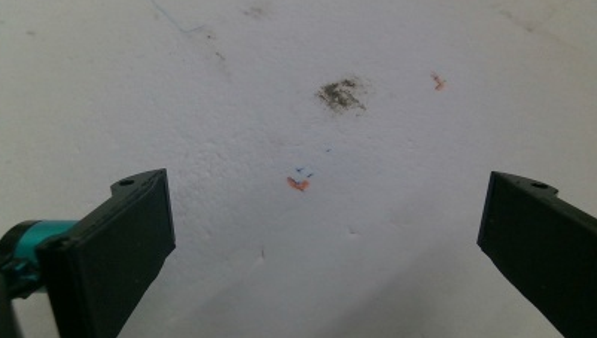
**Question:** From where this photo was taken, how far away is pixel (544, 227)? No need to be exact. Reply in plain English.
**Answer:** Roughly 7 cm.

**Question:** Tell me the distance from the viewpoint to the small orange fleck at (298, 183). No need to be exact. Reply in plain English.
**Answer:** Around 13 cm.

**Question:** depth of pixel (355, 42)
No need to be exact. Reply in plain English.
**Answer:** Estimated at 18 cm.

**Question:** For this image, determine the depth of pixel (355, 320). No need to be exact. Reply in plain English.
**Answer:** Depth: 11 cm.

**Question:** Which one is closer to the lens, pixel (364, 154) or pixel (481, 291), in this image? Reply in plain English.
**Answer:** Closer: pixel (481, 291)

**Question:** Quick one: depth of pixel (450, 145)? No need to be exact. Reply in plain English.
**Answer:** 15 cm, roughly.

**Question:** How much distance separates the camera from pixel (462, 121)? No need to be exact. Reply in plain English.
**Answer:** Looks like 16 cm.

